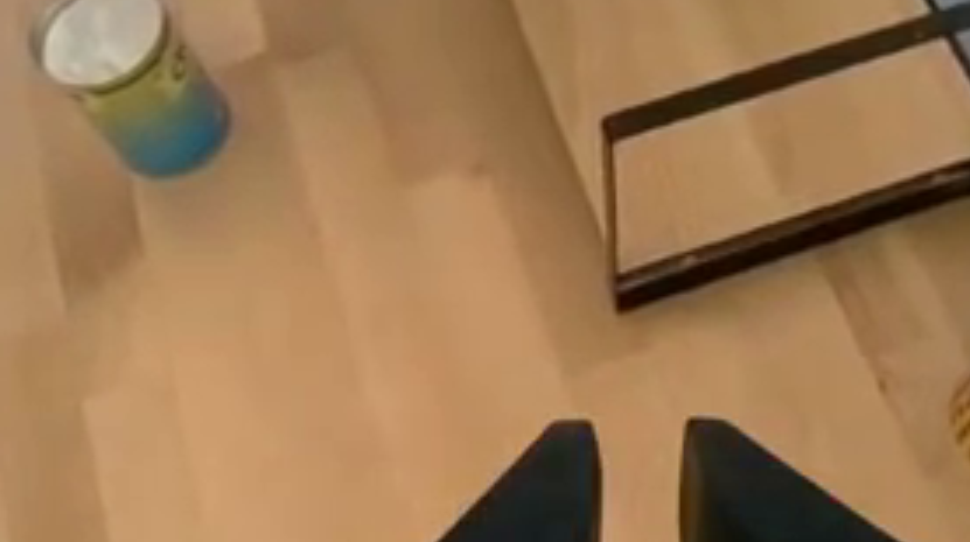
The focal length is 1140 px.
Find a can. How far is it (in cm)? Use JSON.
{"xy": [113, 54], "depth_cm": 54.8}
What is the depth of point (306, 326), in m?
0.59
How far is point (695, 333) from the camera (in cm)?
56.7
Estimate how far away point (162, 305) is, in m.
0.60
